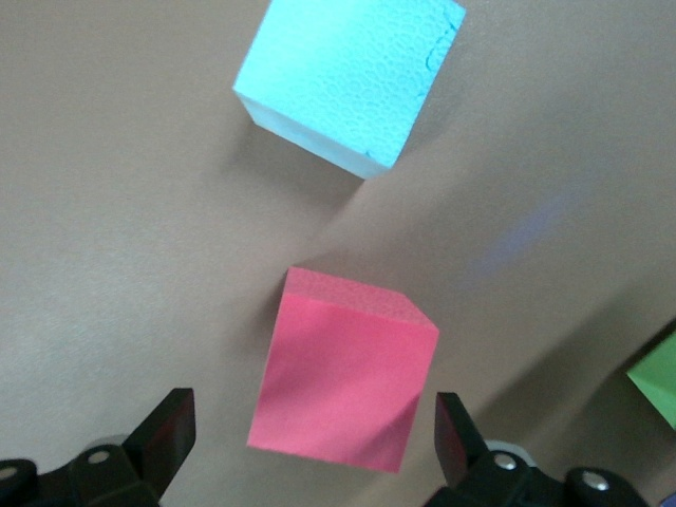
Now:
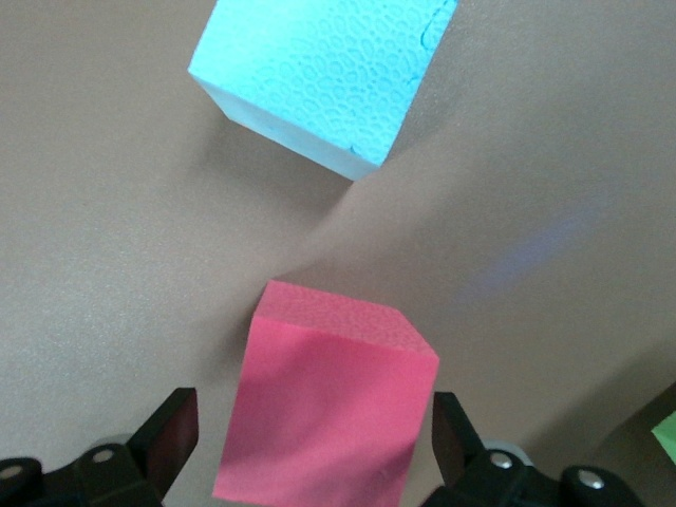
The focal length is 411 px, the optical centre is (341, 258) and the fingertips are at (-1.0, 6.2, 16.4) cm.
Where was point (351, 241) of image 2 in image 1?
[362, 232]
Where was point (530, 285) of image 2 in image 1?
[520, 272]
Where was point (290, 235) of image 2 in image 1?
[309, 226]
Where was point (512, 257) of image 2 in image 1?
[505, 247]
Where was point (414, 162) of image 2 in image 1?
[418, 163]
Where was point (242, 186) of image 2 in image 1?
[266, 183]
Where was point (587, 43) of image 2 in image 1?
[573, 58]
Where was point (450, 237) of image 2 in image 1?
[450, 229]
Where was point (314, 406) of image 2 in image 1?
[333, 370]
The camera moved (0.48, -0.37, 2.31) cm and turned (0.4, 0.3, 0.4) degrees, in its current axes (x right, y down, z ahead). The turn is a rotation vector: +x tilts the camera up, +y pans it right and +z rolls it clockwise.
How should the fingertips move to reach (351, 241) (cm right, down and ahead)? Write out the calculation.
Same point in image 1: (362, 232)
Lens distortion: small
Without the rotation = (362, 232) rotated by (-0.4, -0.3, -0.4) degrees = (360, 235)
Disparity in x = 360 − 351 = 9 px, too small to triangulate
Depth ≈ 17.7 cm
Right of the camera = (x − centre x) × depth ÷ focal length = (351 − 341) × 17.7 ÷ 411 = 0.4 cm
Down from the camera = (y − centre y) × depth ÷ focal length = (241 − 258) × 17.7 ÷ 411 = -0.7 cm
From the fingertips = (right, down, depth) − fingertips = (0.4, -0.7, 17.7) − (-1.0, 6.2, 16.4) = (1.4, -6.9, 1.3) cm
If I closed now, would that point be between the fingertips? no
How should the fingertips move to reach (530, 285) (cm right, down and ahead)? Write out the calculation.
Same point in image 1: (520, 272)
Lens distortion: small
Without the rotation = (520, 272) rotated by (-0.4, -0.3, -0.4) degrees = (518, 274)
Disparity in x = 518 − 530 = -12 px
Pixels from centre = 518 − 341 = 177 px
Depth = (focal length × move right − pixels from centre × move ahead) ÷ disparity = (411 × 0.48 − 177 × 2.31) ÷ (-12) = (197.28 − 408.87) ÷ (-12) = -211.59 ÷ (-12) = 17.6 cm
Right of the camera = (x − centre x) × depth ÷ focal length = (530 − 341) × 17.6 ÷ 411 = 8.1 cm
Down from the camera = (y − centre y) × depth ÷ focal length = (285 − 258) × 17.6 ÷ 411 = 1.2 cm
From the fingertips = (right, down, depth) − fingertips = (8.1, 1.2, 17.6) − (-1.0, 6.2, 16.4) = (9.1, -5.0, 1.2) cm
If I closed now, would that point be between the fingertips? no
